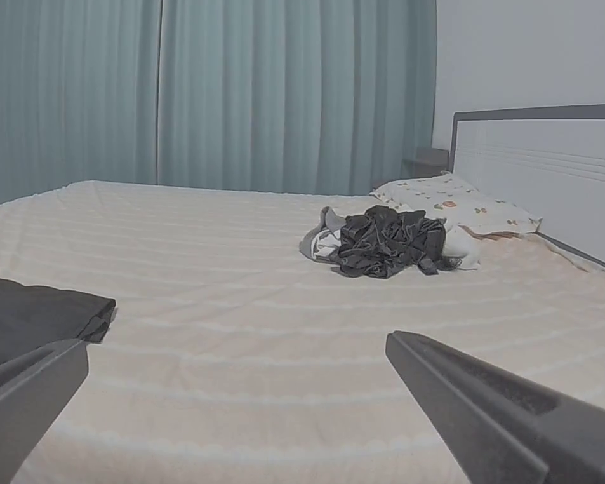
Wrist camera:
Operator: camera to the spot at pixel 148,24 distance pls
Robot: 1550 millimeters from the camera.
Operator: how far is the spot at pixel 205,274 from the spot at pixel 342,293 in real life
Robot: roughly 292 millimeters
Operator: Tell me the distance between the camera and the spot at pixel 489,291.
Robot: Roughly 726 millimeters from the viewpoint.
Operator: How do the spot at pixel 161,376 and the spot at pixel 205,274 compare, which is closer to the camera?
Robot: I'd say the spot at pixel 161,376.
Operator: How far from the camera would you say the spot at pixel 342,293 is?
Robot: It's roughly 690 millimeters from the lens.
Operator: The spot at pixel 167,165 or the spot at pixel 487,272: which one is nearer the camera?
Robot: It looks like the spot at pixel 487,272 is nearer.
Operator: The spot at pixel 161,376 to the spot at pixel 489,291, how far?
Robot: Roughly 684 millimeters.
